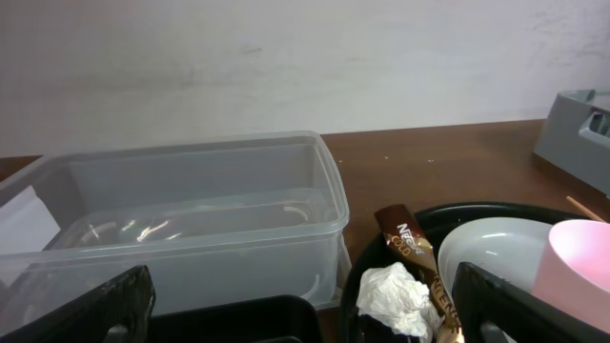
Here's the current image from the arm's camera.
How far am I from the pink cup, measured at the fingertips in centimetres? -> 20.7 cm.
